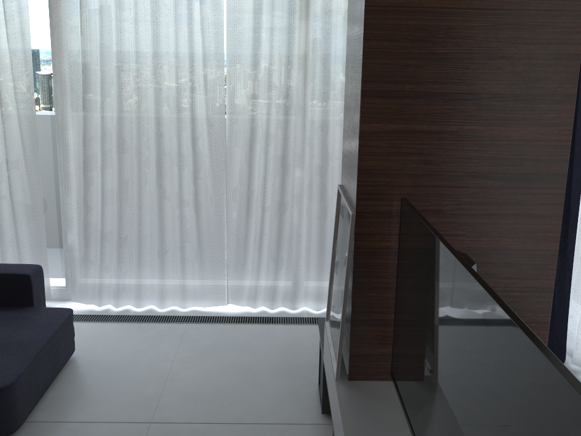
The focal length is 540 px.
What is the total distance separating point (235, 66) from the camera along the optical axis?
11.5ft

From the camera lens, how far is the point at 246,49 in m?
3.53

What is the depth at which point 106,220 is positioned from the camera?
3.80m

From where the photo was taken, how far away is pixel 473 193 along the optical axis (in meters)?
2.06

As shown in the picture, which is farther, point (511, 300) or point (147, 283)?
point (147, 283)

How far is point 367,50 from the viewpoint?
190cm

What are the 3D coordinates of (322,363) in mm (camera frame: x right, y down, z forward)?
(165, 751, 2894)

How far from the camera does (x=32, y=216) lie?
151 inches

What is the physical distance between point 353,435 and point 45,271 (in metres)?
2.84

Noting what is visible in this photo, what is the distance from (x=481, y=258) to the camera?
213cm

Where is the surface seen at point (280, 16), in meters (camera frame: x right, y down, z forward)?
(-0.07, -1.33, 3.48)

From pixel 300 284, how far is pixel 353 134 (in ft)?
6.57

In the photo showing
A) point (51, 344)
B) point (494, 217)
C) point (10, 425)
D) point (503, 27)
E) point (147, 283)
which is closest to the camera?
point (503, 27)

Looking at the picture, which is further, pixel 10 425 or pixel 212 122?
pixel 212 122

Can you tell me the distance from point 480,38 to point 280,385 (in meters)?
2.12

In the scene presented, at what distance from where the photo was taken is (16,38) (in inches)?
138

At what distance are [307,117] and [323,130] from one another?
0.14 m

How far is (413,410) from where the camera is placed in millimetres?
1809

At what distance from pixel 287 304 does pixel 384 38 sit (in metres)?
2.49

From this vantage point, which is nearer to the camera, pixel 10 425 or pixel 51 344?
pixel 10 425

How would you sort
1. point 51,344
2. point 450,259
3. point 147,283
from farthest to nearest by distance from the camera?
point 147,283 > point 51,344 > point 450,259

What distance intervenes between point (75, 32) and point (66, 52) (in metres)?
0.15

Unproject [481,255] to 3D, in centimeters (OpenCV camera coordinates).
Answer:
(74, 14, 212)
